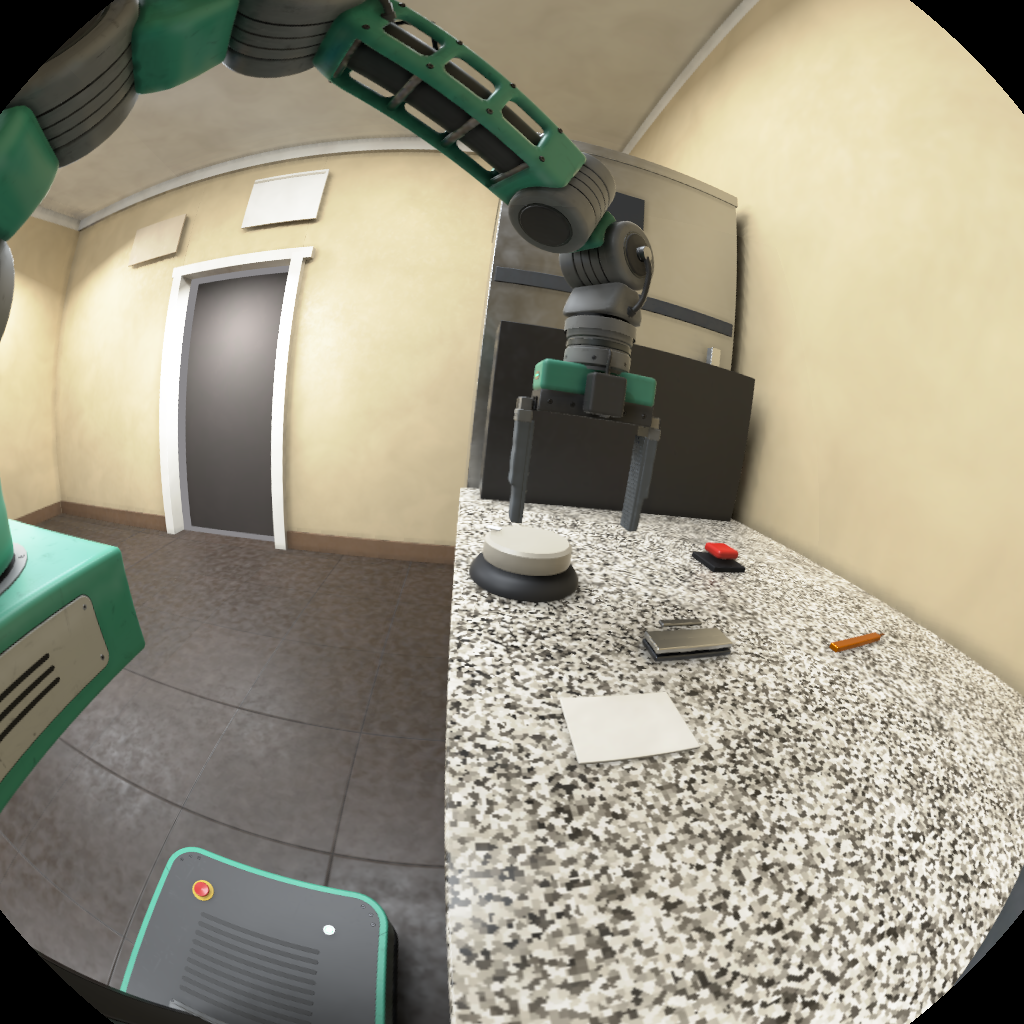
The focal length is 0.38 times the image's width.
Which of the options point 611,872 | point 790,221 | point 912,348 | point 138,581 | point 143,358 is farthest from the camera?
point 143,358

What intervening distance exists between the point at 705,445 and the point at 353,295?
2265 mm

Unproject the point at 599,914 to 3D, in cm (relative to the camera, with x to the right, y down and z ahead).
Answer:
(3.9, 18.1, 10.5)

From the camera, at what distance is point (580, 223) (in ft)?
0.81

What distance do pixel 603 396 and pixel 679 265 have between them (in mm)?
874

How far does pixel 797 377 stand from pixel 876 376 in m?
0.24

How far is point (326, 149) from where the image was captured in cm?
167.0

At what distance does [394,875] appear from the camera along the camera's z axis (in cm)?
64.1

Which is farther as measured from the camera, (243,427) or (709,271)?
(243,427)

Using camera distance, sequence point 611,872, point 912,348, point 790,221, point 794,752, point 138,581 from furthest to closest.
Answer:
point 138,581 → point 790,221 → point 912,348 → point 794,752 → point 611,872

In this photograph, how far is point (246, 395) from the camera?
2.31 meters

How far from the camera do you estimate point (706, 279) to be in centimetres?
86.9

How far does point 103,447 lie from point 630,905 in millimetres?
4137

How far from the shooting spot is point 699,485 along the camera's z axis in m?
0.88

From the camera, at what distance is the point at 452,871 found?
0.414 feet

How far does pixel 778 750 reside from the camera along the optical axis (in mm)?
201

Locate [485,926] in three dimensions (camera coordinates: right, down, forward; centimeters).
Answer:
(-1.1, 17.7, 9.9)

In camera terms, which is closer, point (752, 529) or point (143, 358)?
point (752, 529)

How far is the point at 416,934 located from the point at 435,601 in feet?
5.53

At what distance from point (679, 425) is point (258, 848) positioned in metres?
1.52

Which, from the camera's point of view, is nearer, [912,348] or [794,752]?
[794,752]

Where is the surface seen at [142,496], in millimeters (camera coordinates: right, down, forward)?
(-3044, -128, 2197)

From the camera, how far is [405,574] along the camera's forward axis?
2370 mm
